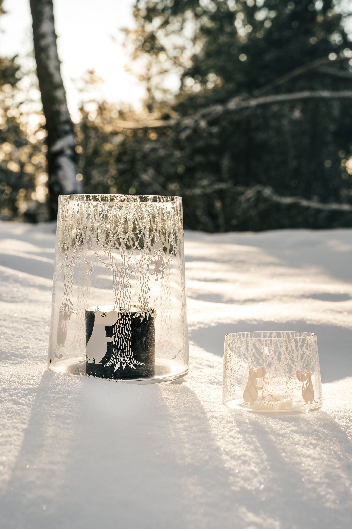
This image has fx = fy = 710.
<question>I'm wondering how far the clear glass vessel located at <119, 288> is from the black candle located at <119, 343>. In millimetres, please.</question>
<answer>60 mm</answer>
<question>Width across the clear glass vessel located at <119, 288>, please. In millimetres, please.</question>
<answer>145 mm</answer>
<question>What's the z-distance of the clear glass vessel located at <119, 288> from the camera (millimetres)?</question>
<answer>775 mm</answer>
